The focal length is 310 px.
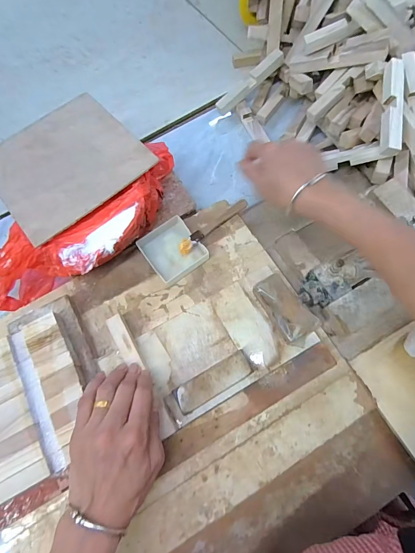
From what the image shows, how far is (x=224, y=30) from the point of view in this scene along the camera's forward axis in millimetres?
650

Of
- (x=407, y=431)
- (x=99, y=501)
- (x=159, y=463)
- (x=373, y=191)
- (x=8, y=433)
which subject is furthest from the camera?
(x=373, y=191)

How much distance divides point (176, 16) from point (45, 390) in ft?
2.51

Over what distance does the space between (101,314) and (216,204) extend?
0.731ft

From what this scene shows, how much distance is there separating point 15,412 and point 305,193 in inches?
15.11

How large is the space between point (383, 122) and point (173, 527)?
0.55 metres

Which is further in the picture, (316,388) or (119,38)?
(119,38)

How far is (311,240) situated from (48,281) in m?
0.37

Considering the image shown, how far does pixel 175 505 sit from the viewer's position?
1.066ft

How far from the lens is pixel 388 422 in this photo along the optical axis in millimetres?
361

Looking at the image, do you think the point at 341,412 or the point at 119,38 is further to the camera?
the point at 119,38

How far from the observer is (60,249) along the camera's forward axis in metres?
0.36

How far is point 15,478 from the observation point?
0.31 metres

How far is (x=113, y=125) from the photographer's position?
42.1 cm

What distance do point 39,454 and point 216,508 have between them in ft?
0.63

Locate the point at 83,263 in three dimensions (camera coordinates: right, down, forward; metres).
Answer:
(-0.144, -0.015, 0.356)

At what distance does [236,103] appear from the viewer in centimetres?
53.9

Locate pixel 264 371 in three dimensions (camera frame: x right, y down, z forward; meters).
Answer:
(0.067, 0.112, 0.364)

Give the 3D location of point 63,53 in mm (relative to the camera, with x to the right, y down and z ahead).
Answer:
(-300, -464, 641)

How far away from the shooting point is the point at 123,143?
41.2cm

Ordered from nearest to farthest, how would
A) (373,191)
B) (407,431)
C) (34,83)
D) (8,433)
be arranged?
(8,433) → (407,431) → (373,191) → (34,83)

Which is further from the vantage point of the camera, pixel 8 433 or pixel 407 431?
pixel 407 431

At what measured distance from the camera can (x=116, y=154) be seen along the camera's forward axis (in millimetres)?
405
